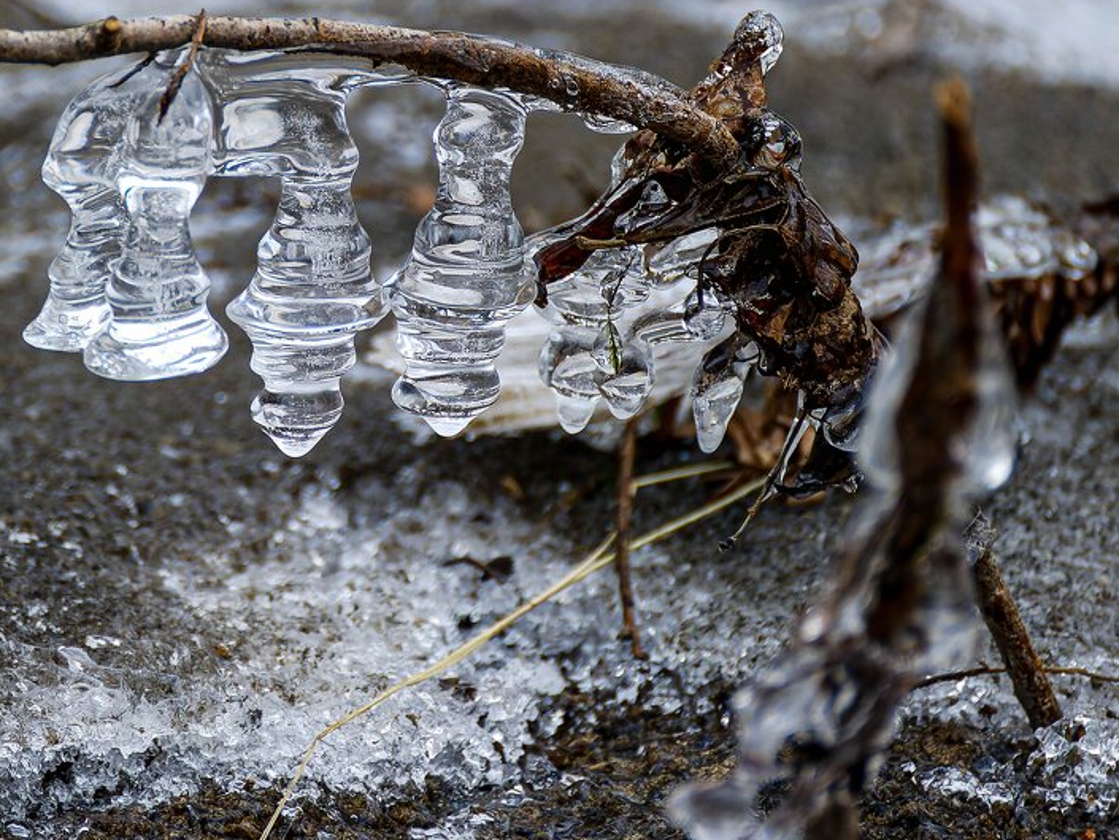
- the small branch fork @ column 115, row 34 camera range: 12 inches.
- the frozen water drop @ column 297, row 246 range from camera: 13 inches.
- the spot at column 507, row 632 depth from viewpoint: 14 inches.
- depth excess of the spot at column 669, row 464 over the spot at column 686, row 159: 3 inches.
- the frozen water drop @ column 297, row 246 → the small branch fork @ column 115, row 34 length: 2 inches.
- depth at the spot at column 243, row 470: 16 inches.
